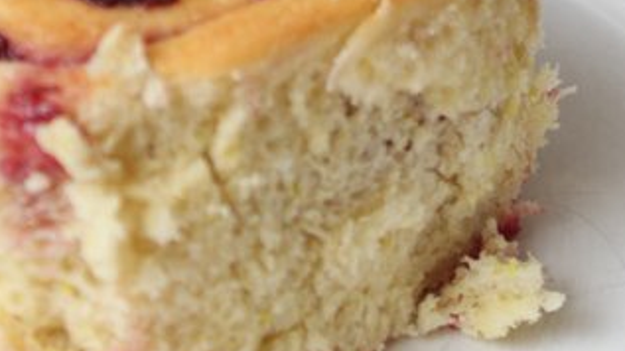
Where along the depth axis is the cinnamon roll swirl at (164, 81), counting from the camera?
Roughly 35.6 cm from the viewpoint.
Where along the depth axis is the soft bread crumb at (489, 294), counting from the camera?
Roughly 38.8 cm from the viewpoint.
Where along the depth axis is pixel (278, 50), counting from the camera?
Roughly 36.0 cm from the viewpoint.
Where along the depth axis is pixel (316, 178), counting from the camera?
Roughly 37.2 cm from the viewpoint.
